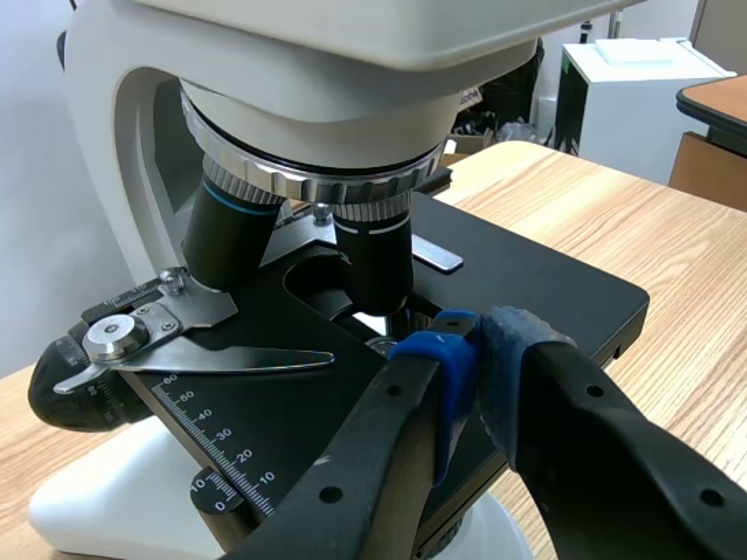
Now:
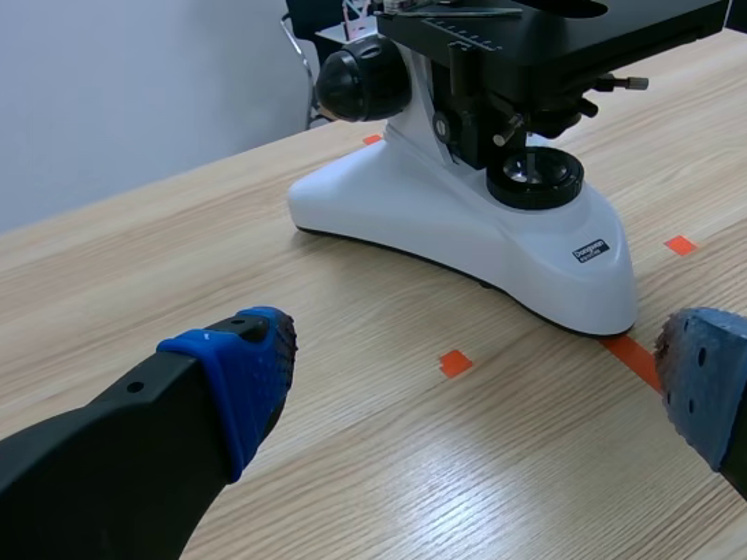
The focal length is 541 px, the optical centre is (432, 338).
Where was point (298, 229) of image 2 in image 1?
[55, 549]
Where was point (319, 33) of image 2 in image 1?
hidden
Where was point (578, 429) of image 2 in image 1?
out of view
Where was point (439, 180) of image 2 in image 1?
hidden
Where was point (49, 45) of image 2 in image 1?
out of view
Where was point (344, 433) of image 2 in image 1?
out of view
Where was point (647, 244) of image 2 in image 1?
hidden
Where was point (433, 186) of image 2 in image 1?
hidden
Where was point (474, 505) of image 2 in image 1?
out of view
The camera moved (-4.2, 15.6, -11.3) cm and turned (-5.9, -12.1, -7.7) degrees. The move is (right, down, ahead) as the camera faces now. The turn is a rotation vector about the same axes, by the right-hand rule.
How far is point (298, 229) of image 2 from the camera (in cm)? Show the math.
In image 1: (55, 549)
Lens distortion: small
Without the rotation = (55, 549) rotated by (5.9, 12.1, 7.7) degrees = (195, 430)
Parallax in y = 430 - 229 = 201 px
Pixels from centre = 430 - 338 = 92 px
Depth = (focal length · move down - pixels from centre · move ahead) / parallax = (541 · 15.6 - 92 · (-11.3)) / 201 = (8439.6 - (-1039.6)) / 201 = 9479.2 / 201 = 47.2 cm
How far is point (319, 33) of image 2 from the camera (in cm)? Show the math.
In image 1: hidden, so can't triangulate
Depth by eye ≈ 127.7 cm
